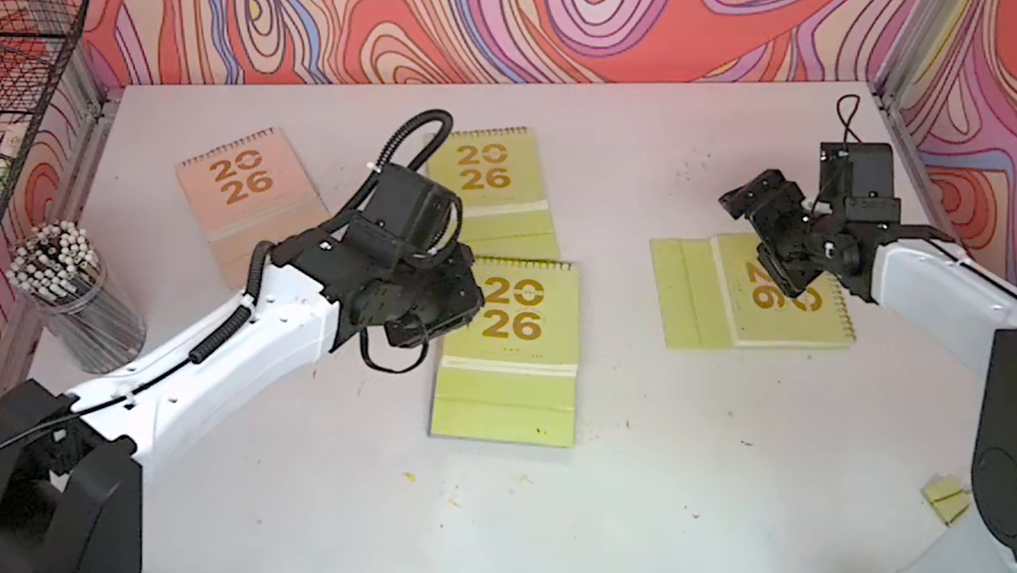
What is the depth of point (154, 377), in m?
0.483
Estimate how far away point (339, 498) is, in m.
0.878
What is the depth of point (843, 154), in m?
0.764
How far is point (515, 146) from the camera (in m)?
1.151
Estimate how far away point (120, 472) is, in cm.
43.0
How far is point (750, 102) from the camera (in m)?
1.238
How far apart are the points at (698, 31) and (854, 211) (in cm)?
50.4
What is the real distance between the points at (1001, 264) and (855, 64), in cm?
35.9
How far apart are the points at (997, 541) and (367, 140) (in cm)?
84.5
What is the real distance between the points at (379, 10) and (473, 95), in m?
0.197
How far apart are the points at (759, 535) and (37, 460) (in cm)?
68.6
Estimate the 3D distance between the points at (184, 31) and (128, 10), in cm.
7.8
